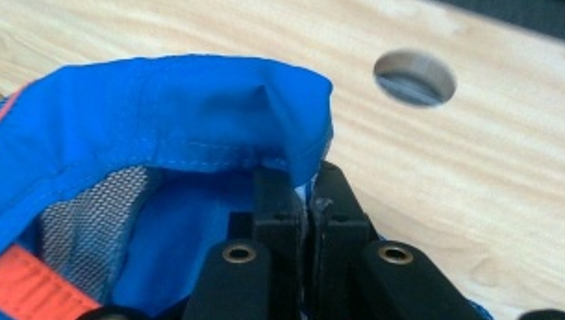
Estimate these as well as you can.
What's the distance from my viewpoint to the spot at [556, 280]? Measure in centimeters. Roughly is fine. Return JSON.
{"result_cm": 18}
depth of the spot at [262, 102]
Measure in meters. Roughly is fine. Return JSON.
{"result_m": 0.10}
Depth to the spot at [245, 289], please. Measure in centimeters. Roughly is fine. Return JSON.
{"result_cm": 6}
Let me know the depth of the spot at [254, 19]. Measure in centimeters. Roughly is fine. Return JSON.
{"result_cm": 28}
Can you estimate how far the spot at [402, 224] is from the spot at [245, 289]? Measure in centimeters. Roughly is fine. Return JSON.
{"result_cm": 15}
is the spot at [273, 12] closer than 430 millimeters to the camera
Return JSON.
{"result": true}
